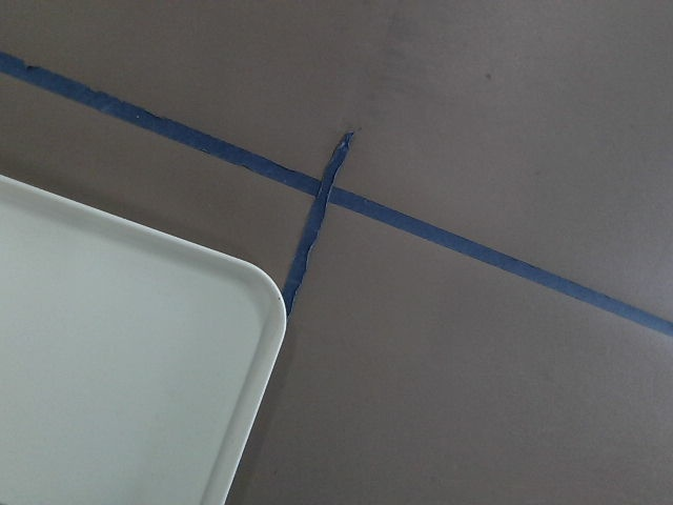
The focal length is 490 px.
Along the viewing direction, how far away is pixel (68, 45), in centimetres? 25.1cm
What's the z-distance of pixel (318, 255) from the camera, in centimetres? 28.9cm
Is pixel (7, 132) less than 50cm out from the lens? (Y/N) Y
